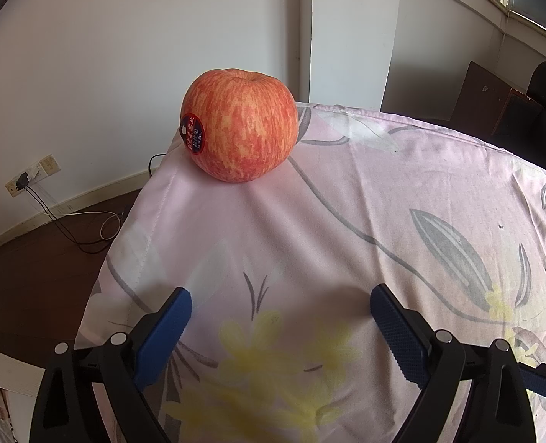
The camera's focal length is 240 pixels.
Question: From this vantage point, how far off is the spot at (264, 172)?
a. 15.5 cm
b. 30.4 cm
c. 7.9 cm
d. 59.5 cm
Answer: a

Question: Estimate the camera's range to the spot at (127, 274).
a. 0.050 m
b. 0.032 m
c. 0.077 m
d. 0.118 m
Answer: d

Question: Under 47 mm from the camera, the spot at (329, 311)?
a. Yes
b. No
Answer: b

